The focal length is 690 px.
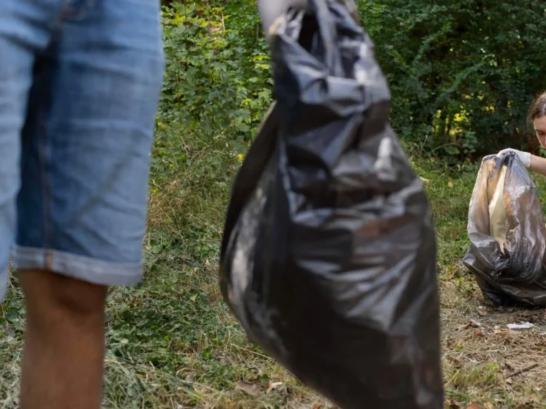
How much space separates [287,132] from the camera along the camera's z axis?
1.13 meters

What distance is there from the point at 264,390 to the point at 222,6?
4508 millimetres

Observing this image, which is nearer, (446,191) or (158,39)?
(158,39)

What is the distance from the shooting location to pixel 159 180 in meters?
4.16

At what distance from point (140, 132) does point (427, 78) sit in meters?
7.03

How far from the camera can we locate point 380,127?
113 centimetres

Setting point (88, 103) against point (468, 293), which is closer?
point (88, 103)

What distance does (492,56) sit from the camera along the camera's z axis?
7.83 m

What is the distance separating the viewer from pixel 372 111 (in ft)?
3.62

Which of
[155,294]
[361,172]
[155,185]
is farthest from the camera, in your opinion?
[155,185]

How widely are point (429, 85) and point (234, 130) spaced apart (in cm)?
400

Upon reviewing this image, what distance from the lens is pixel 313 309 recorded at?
1120 millimetres

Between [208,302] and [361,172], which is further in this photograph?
[208,302]

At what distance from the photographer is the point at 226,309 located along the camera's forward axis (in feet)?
9.82

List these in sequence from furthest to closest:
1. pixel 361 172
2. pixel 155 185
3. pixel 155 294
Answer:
1. pixel 155 185
2. pixel 155 294
3. pixel 361 172

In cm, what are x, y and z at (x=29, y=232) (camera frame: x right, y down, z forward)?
(-40, 5, 115)

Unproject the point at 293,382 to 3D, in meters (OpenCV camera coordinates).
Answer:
(0.07, 0.61, 2.35)

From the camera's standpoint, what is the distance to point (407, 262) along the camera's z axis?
114 centimetres

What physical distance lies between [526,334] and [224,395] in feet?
4.60

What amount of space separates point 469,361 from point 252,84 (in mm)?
3188

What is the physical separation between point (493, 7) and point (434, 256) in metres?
7.50

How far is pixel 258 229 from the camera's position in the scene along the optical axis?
1209mm

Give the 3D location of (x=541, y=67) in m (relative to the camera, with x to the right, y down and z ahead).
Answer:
(3.13, -1.60, 7.93)
